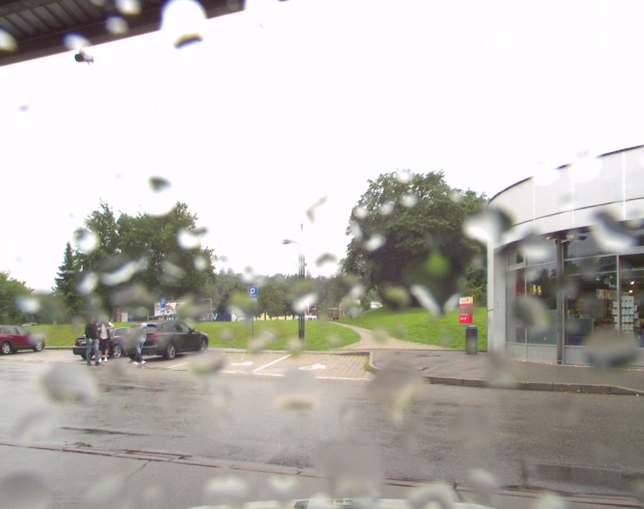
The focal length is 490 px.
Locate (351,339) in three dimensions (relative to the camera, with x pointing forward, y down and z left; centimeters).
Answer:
(2454, 431, -148)

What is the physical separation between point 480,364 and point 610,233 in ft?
17.2

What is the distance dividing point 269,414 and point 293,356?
39.3ft

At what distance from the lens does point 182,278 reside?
50925 millimetres

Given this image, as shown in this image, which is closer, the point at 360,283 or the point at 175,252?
the point at 175,252

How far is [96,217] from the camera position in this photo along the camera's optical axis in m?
54.1

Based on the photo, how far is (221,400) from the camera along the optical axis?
9.05 meters

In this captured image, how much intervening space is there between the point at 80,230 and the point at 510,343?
5268cm

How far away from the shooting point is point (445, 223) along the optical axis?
41.1m

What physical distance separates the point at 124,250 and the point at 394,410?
51.6 m

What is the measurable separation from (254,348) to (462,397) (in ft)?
55.7

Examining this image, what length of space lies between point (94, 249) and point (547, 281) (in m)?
45.0

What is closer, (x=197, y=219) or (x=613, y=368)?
(x=613, y=368)

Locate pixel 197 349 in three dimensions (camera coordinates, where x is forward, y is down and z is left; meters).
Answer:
(22.70, 4.42, 5.83)

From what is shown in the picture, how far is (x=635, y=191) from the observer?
1223 cm

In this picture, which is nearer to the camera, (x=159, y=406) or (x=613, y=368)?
(x=159, y=406)

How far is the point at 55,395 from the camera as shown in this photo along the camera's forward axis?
10.1 meters

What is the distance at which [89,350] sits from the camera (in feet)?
60.7

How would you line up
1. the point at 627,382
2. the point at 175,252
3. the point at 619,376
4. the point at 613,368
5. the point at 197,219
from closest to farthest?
the point at 627,382 → the point at 619,376 → the point at 613,368 → the point at 175,252 → the point at 197,219

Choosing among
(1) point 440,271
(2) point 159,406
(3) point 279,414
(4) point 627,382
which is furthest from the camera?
(1) point 440,271

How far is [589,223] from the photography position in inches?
511

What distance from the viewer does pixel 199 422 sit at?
23.6 feet

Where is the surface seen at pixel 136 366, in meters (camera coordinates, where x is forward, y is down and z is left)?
(17.88, 4.12, 6.88)
